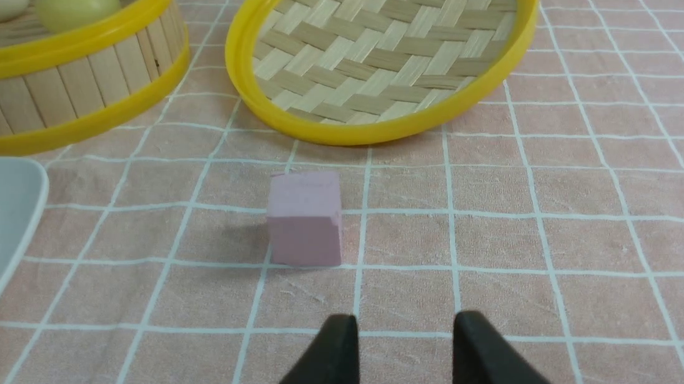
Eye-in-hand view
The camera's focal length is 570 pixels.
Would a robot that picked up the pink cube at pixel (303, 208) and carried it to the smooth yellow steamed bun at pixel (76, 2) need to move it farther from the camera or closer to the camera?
farther
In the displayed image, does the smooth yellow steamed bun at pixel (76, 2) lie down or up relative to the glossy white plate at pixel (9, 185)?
up
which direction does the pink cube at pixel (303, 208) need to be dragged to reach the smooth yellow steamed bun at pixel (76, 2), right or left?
left
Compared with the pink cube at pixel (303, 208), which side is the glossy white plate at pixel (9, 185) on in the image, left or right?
left
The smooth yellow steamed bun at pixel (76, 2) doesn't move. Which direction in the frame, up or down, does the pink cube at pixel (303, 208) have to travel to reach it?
up
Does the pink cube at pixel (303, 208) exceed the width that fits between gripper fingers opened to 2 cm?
yep
